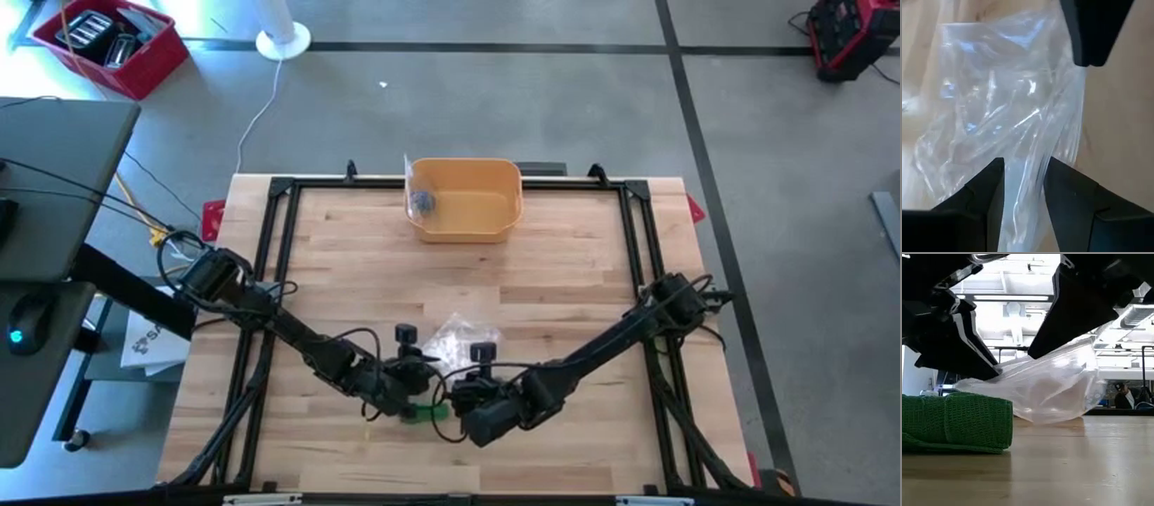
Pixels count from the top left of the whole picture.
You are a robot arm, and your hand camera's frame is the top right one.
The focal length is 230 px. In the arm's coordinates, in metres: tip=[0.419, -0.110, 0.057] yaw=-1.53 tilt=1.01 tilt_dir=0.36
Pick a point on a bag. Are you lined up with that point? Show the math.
Bag: at (1005, 119)
Where the gripper would land if it went straight down: (1055, 199)
Error right in the image ≈ -0.032 m
Error up in the image ≈ 0.073 m
Image right, in the arm's axes = (cos(yaw), sin(yaw)) = (cos(-1.53), sin(-1.53)) = (0.041, -0.999)
Image up, in the arm's axes = (-sin(yaw), cos(yaw)) = (0.999, 0.041)
Move = error right · image right + error up · image up = -0.032 · (0.041, -0.999) + 0.073 · (0.999, 0.041) = (0.072, 0.035) m
Goal = tip + move = (0.419, -0.110) + (0.072, 0.035) = (0.491, -0.075) m
Distance to move = √(0.072² + 0.035²) = 0.080 m
Lined up (within 0.02 m)? 0.080 ≥ 0.02, so no
